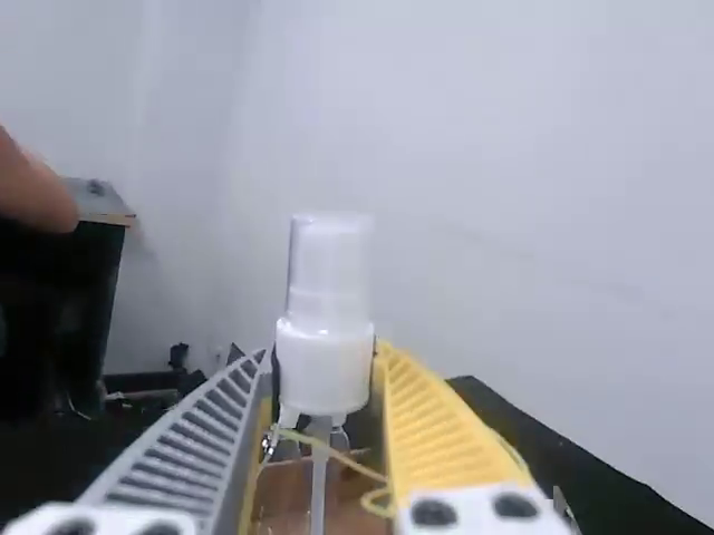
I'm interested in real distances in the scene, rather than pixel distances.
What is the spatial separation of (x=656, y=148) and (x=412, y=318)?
43.9 cm

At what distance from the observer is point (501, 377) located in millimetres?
743

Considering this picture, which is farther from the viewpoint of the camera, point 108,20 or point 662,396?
point 108,20

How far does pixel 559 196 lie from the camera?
27.16 inches

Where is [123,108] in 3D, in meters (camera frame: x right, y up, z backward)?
(-0.657, 0.454, -1.515)

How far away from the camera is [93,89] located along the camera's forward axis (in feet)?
4.83

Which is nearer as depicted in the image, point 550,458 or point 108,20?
point 550,458

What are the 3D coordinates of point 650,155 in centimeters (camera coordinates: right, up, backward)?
(37.0, 12.6, -60.9)

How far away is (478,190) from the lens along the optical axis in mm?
786

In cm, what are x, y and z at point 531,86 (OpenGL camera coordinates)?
(27.1, 25.1, -73.0)

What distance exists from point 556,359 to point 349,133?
586mm

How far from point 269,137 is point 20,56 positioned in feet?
2.50

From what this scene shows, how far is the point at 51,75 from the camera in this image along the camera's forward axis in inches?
55.96

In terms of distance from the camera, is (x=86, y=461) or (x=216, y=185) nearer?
(x=86, y=461)

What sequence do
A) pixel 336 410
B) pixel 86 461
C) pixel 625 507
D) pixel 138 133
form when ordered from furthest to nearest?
pixel 138 133, pixel 625 507, pixel 86 461, pixel 336 410

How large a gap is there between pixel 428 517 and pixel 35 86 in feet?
5.52

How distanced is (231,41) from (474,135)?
84.0 cm

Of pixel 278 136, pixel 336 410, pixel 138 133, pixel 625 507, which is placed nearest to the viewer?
pixel 336 410

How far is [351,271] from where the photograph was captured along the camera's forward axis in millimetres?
122

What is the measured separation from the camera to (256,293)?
1.26m

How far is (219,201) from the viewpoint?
140.0 cm

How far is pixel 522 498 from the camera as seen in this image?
76mm

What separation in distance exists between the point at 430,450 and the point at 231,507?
35 mm
